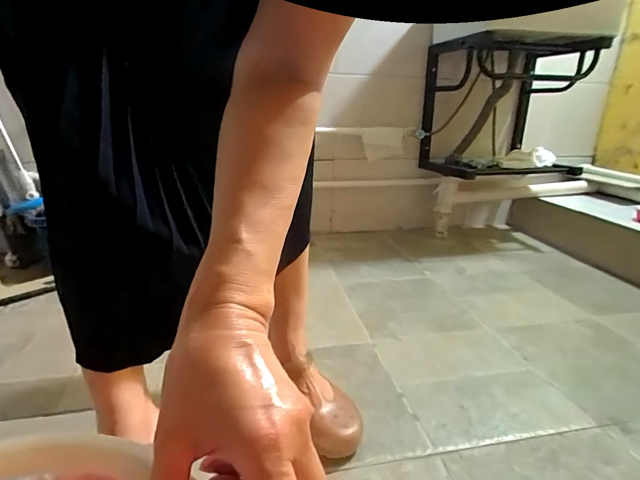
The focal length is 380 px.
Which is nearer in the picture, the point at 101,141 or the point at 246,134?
the point at 246,134

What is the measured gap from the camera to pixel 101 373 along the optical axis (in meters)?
0.469

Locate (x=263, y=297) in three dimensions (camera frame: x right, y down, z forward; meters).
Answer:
(-0.037, 0.038, 0.251)

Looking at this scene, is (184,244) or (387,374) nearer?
(184,244)

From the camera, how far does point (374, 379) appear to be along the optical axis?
0.735 m

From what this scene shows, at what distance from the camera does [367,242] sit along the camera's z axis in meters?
1.432

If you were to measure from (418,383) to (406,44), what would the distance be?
114.0cm

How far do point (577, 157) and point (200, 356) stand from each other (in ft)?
5.819

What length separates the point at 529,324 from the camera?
0.987 metres

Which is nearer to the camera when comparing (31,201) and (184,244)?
(184,244)

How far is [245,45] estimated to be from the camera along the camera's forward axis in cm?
31.1

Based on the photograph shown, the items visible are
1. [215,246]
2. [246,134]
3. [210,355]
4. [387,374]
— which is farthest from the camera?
[387,374]

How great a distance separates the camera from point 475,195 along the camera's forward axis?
136.3cm

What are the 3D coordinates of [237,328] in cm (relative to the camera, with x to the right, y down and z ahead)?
(-4.9, 5.2, 22.5)

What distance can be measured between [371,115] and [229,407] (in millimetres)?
1321

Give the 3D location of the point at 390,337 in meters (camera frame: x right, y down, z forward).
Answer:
(0.165, 0.228, 0.888)

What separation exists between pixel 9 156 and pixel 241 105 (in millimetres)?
1182

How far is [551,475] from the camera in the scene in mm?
557

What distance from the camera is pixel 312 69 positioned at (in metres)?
0.301

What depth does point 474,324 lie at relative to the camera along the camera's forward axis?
103.8cm

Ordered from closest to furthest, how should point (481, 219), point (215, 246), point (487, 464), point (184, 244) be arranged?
point (215, 246) → point (184, 244) → point (487, 464) → point (481, 219)

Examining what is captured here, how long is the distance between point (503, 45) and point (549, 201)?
24.16 inches

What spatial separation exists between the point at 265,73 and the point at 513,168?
1220 mm
